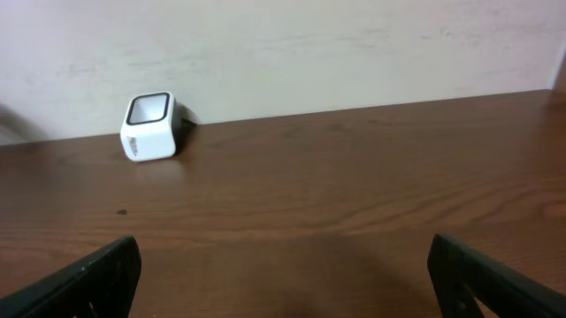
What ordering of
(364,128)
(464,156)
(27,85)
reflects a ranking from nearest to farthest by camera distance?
(464,156)
(364,128)
(27,85)

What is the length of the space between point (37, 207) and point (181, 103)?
29.7 cm

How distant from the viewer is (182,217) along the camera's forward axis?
37.1 cm

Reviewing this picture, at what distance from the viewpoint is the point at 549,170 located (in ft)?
1.214

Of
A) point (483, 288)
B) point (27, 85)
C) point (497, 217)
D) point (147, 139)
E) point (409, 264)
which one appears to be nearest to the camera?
point (483, 288)

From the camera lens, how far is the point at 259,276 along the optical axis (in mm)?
283

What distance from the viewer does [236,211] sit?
1.213ft

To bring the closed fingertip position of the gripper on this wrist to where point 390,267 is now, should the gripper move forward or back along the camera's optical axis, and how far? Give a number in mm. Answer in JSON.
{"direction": "forward", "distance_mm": 180}

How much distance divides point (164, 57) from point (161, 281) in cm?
41.8

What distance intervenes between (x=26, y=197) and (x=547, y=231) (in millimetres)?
699

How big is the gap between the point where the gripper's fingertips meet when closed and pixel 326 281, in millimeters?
199

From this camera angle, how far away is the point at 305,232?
0.325 m

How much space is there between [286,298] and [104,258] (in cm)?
21.5

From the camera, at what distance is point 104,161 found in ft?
1.744

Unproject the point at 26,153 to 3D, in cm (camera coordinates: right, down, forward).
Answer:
(-54.1, -1.0, 60.5)

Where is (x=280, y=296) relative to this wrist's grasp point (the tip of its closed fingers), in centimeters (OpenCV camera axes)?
(0.1, 9.2, 16.7)

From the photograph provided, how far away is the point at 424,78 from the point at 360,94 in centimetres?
12.8

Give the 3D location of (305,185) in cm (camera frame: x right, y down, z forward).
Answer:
(3.5, 3.9, 40.0)

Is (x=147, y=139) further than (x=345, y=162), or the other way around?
(x=147, y=139)

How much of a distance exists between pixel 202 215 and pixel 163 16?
36.6 cm

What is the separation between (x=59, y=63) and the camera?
0.549 m

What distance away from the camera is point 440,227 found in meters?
0.310

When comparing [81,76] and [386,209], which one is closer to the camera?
[386,209]

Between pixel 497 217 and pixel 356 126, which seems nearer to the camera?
pixel 497 217

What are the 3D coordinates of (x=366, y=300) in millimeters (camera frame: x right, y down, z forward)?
(75, 125, 249)

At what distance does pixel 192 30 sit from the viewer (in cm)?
51.7

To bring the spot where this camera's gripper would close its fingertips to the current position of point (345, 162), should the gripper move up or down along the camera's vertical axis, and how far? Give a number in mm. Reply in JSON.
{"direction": "up", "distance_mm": 27}
